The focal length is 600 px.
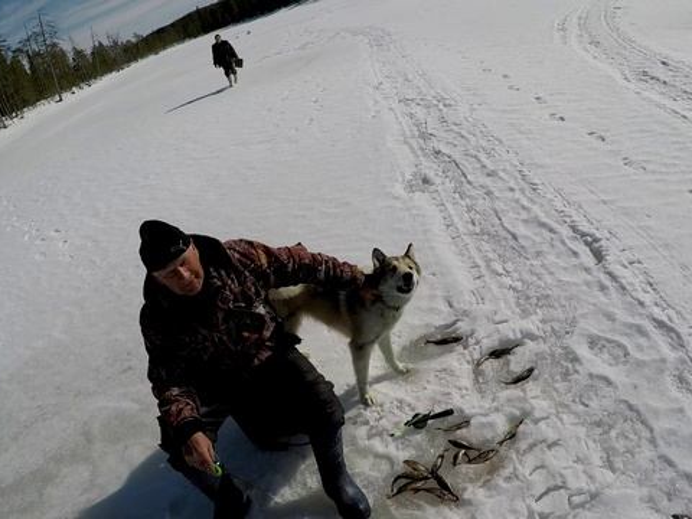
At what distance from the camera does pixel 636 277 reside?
5177 mm

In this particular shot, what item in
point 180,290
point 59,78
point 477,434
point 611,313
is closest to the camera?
point 180,290

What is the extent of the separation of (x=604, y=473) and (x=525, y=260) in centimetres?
262

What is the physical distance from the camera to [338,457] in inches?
139

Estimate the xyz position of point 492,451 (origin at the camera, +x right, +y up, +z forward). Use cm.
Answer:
(91, -120, 377)

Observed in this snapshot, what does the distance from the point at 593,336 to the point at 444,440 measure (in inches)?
57.7

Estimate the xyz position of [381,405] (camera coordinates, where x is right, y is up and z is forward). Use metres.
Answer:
(0.26, -1.09, 4.47)

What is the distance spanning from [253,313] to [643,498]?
2.43m

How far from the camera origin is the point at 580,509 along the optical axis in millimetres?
3321

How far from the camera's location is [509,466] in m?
3.66

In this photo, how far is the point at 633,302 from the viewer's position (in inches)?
191

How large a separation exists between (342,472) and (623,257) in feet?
11.3

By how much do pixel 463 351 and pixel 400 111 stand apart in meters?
7.85

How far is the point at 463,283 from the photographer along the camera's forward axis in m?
5.69

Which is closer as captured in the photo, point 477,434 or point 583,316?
point 477,434

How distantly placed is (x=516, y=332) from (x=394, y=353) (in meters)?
0.99

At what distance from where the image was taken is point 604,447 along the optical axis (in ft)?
12.0

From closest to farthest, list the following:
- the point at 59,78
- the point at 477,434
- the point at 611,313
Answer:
the point at 477,434 → the point at 611,313 → the point at 59,78

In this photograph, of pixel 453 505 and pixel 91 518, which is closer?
pixel 453 505

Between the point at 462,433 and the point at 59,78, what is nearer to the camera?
the point at 462,433

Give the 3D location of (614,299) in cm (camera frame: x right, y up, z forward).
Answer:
(217, -32, 493)

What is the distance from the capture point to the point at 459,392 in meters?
4.37

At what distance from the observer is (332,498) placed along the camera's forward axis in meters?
3.53
